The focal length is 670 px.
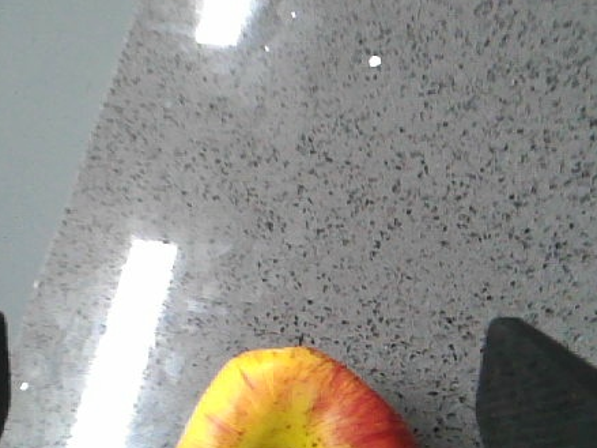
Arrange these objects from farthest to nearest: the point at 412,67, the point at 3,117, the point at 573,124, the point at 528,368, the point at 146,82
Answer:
the point at 3,117 → the point at 146,82 → the point at 412,67 → the point at 573,124 → the point at 528,368

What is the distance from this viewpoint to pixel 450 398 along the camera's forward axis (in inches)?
9.25

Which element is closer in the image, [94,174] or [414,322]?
[414,322]

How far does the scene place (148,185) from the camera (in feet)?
0.96

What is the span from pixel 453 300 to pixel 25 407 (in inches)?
6.64

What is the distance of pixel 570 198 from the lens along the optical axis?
0.26 m

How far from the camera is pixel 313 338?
25.1 centimetres

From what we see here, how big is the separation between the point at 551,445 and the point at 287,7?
26.9 centimetres

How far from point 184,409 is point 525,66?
0.636ft

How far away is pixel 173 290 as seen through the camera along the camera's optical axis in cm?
26.9

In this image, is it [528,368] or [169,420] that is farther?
[169,420]

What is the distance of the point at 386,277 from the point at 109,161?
0.14m

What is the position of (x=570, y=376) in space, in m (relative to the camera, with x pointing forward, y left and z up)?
(0.092, -0.035, -0.020)

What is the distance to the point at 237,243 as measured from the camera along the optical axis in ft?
0.90

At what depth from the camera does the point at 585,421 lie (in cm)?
8.5

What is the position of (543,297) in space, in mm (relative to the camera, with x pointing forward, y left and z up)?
(244, -85, -25)

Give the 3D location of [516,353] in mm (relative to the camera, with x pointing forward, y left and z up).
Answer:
(104, -32, -19)

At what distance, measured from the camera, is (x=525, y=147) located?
0.883ft

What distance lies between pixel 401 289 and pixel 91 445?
0.13 metres

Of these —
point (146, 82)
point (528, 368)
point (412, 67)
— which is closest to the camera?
point (528, 368)

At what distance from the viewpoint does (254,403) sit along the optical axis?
18.0 centimetres

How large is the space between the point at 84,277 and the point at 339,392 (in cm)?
14.3
